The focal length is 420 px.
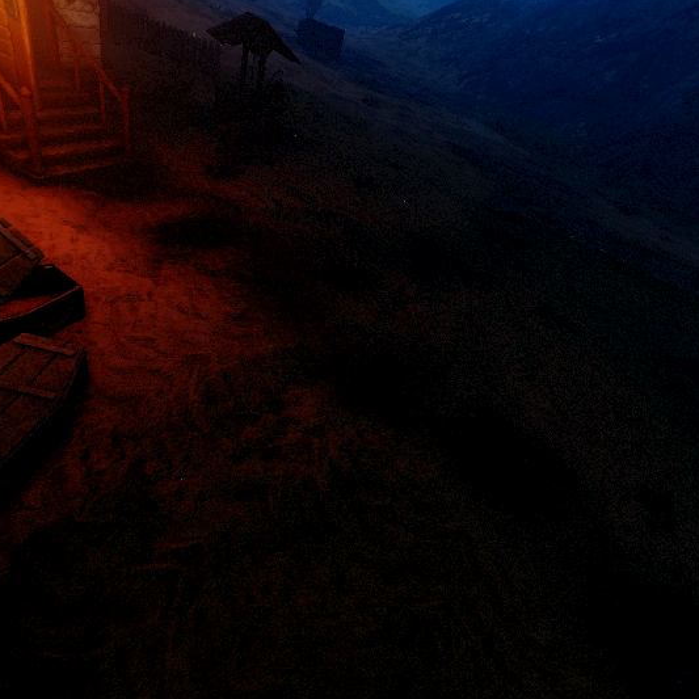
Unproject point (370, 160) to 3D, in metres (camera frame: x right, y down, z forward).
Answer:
(0.55, -5.31, 11.91)

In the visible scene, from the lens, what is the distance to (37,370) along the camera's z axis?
2.99 metres

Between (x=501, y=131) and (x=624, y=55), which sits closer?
(x=501, y=131)

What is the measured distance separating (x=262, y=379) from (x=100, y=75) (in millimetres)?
5881

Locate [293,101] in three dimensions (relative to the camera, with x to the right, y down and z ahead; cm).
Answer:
(-204, -873, 1483)

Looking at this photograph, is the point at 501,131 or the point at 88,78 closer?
the point at 88,78

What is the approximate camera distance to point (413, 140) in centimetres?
1574

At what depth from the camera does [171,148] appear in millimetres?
8244

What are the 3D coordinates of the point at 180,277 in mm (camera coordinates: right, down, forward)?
(-2084, -880, 5072)

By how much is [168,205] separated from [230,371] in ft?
12.2

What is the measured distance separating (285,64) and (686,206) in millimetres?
19761

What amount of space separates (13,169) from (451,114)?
2498cm

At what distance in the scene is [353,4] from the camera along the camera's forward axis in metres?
59.3

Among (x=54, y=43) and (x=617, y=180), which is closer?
(x=54, y=43)

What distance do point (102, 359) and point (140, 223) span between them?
2800mm

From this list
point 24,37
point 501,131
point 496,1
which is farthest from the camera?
point 496,1

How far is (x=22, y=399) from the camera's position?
2.78 meters

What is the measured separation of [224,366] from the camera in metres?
4.12

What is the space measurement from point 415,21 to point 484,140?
33.2m

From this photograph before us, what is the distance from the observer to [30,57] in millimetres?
4960

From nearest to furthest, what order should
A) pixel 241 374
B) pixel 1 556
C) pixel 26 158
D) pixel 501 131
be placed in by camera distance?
1. pixel 1 556
2. pixel 241 374
3. pixel 26 158
4. pixel 501 131

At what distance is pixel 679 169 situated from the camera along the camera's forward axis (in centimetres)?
2072

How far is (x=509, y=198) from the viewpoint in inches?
513
